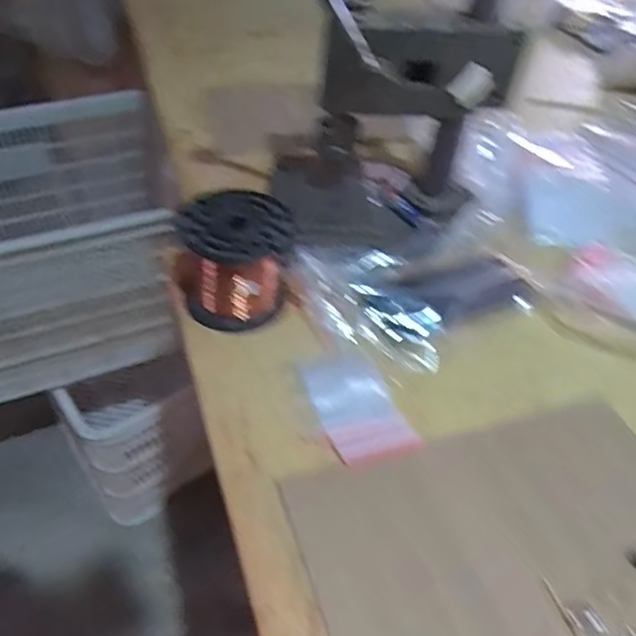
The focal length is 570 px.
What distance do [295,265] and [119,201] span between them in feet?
2.579

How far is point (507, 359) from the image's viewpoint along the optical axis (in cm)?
50.3

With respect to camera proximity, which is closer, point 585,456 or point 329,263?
point 585,456

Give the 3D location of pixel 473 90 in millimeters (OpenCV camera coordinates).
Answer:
(140, -207, 531)

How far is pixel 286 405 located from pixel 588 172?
19.94 inches

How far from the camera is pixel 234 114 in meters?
0.884

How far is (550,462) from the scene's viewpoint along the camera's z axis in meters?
0.414

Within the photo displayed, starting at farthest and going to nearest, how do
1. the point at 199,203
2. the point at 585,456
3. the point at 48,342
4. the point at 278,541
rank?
1. the point at 48,342
2. the point at 199,203
3. the point at 585,456
4. the point at 278,541

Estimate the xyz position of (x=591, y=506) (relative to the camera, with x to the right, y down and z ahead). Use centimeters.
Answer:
(18.2, 12.6, 40.3)

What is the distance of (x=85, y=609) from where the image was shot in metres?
1.049

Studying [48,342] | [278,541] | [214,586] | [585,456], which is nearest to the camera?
[278,541]

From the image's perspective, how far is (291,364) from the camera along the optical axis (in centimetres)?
48.3

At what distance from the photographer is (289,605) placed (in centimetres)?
34.7

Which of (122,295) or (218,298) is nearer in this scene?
(218,298)

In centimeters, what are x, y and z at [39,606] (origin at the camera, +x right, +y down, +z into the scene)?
(-52.6, 54.2, 104.6)

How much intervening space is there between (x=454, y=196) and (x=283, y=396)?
308 mm

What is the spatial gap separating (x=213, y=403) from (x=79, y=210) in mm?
885

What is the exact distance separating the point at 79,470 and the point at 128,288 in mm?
534

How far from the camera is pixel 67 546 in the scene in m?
1.103

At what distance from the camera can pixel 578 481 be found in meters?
0.411

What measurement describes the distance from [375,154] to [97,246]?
1.322 feet

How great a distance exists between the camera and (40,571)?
1.081 metres

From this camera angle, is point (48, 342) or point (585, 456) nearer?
point (585, 456)
